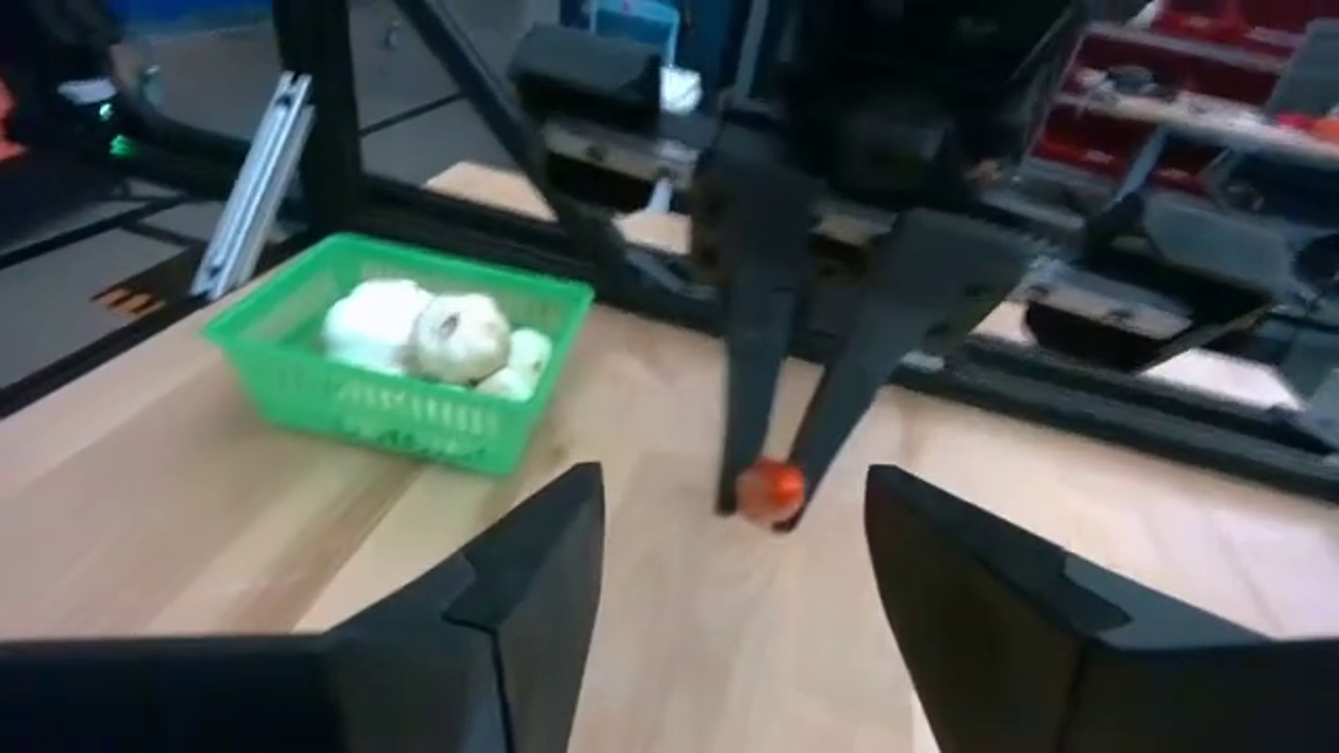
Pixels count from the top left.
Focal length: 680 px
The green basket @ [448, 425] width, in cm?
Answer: 15.3
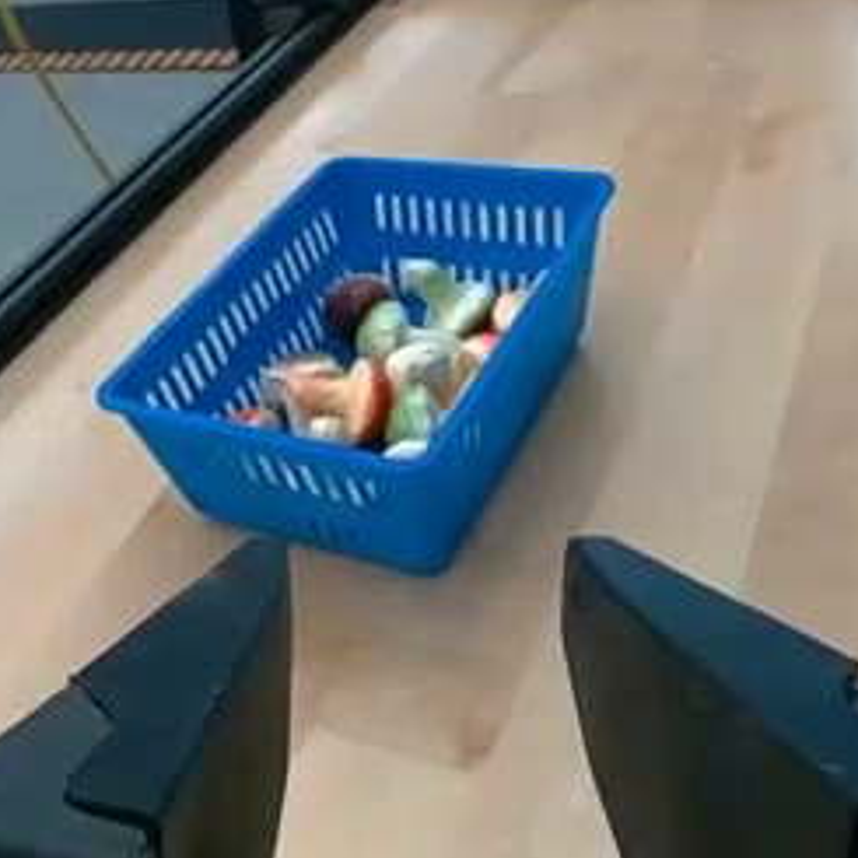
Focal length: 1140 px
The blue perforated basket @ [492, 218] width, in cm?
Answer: 11.7
